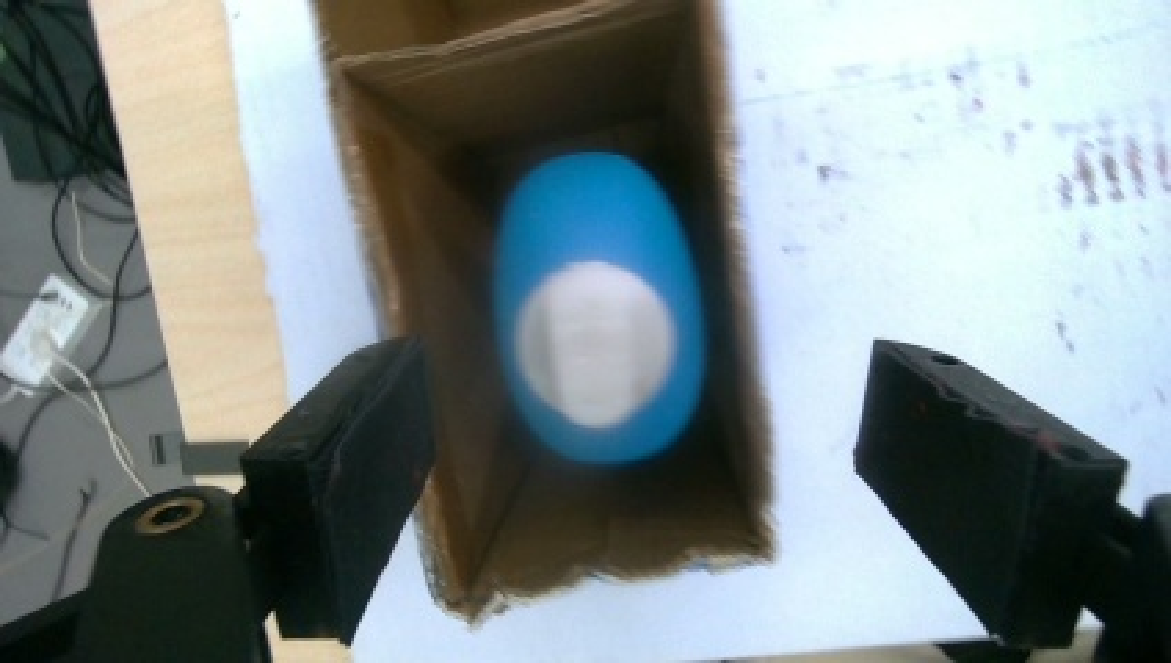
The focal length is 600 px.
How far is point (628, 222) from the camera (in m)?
0.152
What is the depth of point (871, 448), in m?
0.098
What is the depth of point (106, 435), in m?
1.140
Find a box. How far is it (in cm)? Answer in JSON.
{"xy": [484, 87], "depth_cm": 18.7}
